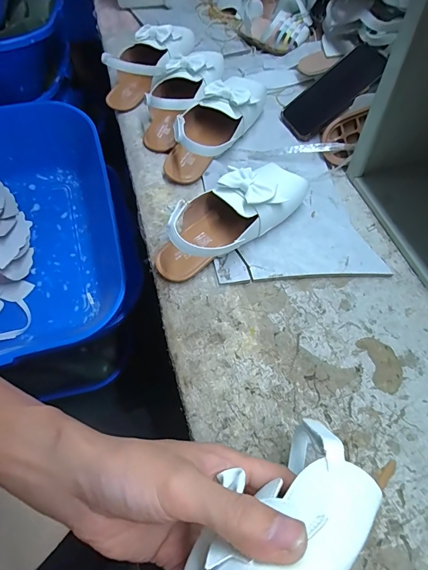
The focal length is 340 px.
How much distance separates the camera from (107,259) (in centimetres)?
81.4

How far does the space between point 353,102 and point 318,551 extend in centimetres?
50.6

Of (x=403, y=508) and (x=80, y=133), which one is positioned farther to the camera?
(x=80, y=133)

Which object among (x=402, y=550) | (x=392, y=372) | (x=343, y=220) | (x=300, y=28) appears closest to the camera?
(x=402, y=550)

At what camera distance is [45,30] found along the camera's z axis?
0.732m

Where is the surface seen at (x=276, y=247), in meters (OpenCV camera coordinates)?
(0.077, -0.046, 0.427)

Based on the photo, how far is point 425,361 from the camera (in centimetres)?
35.9

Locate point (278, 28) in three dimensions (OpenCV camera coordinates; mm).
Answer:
(109, -438, 585)

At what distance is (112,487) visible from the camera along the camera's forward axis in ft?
0.598

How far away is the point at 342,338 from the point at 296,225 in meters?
0.154

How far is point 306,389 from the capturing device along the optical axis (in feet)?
1.151

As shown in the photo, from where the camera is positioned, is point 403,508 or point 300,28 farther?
point 300,28

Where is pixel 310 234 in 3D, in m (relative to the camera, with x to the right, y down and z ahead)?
(0.123, -0.064, 0.436)

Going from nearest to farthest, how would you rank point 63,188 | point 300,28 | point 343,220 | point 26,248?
point 343,220 < point 300,28 < point 26,248 < point 63,188

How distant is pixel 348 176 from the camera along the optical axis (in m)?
0.477

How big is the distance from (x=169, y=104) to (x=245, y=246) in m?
0.235

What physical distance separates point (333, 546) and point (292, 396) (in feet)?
0.613

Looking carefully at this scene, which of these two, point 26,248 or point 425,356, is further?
point 26,248

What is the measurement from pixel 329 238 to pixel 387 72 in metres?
0.183

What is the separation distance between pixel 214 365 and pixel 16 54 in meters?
0.782

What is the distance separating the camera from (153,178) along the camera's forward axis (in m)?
0.494

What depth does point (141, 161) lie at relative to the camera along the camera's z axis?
0.513 metres

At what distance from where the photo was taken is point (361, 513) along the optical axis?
185 millimetres
